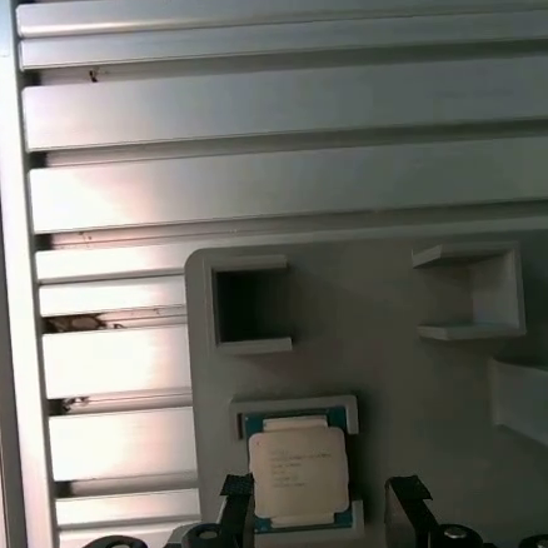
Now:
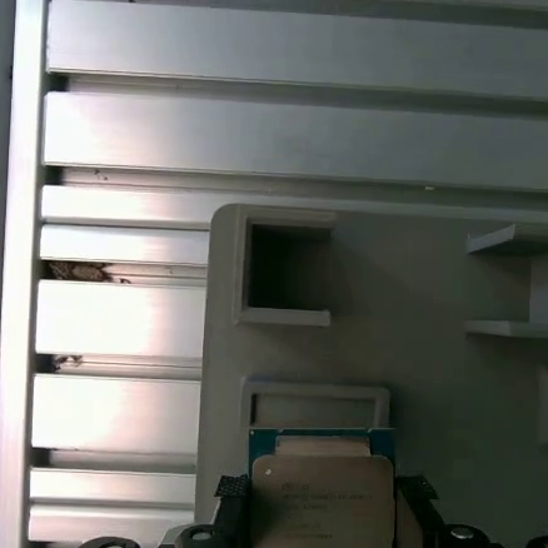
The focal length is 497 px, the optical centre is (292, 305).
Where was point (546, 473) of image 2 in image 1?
[505, 451]
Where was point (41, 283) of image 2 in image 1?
[45, 337]
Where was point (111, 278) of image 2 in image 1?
[106, 324]
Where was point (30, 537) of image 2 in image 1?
out of view
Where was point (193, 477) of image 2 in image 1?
[196, 491]
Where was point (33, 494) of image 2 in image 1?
[60, 522]
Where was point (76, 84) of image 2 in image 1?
[55, 158]
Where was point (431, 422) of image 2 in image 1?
[398, 418]
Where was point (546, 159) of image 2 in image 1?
[473, 175]
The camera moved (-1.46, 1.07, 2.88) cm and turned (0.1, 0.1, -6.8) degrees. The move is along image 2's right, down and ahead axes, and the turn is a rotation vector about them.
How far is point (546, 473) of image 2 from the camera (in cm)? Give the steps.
In image 1: (505, 451)
Lens distortion: small
Corrected for the turn = (505, 451) rotated by (-0.1, -0.1, 6.8) degrees = (485, 476)
Shift in x = 485 - 546 = -61 px
Pixels from centre = 485 - 292 = 193 px
Depth = (focal length · move right - pixels from centre · move ahead) / shift = (497 · (-1.46) - 193 · 2.88) / (-61) = (-725.62 - 555.84) / (-61) = -1281.46 / (-61) = 21.0 cm
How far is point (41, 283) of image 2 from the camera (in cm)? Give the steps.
In image 1: (45, 337)
Lens distortion: small
Corrected for the turn = (45, 337) rotated by (-0.1, -0.1, 6.8) degrees = (42, 308)
Shift in y = 308 - 283 = 25 px
Pixels from centre = 308 - 305 = 3 px
Depth = (focal length · move down - pixels from centre · move ahead) / shift = (497 · 1.07 - 3 · 2.88) / 25 = (531.79 - 8.64) / 25 = 523.15 / 25 = 20.9 cm
